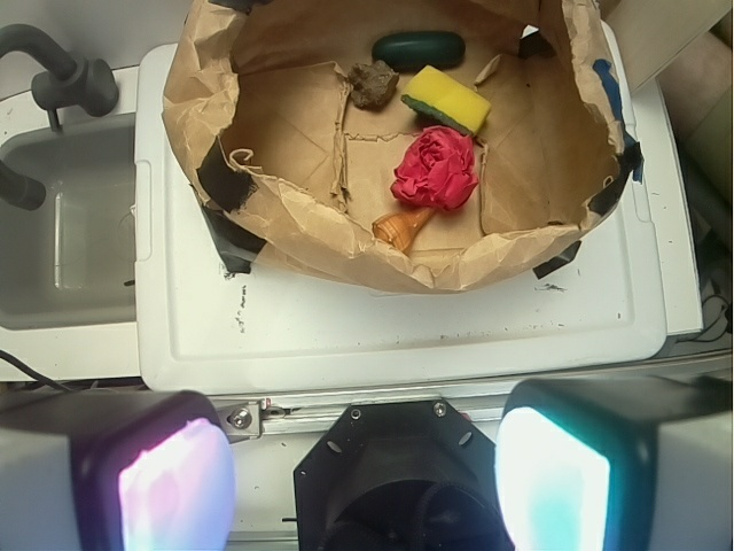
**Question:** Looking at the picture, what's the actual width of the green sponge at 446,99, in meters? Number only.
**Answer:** 0.031

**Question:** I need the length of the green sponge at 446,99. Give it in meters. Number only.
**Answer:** 0.060

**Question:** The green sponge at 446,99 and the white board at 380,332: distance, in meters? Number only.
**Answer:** 0.174

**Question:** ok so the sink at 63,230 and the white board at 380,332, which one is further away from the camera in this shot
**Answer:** sink

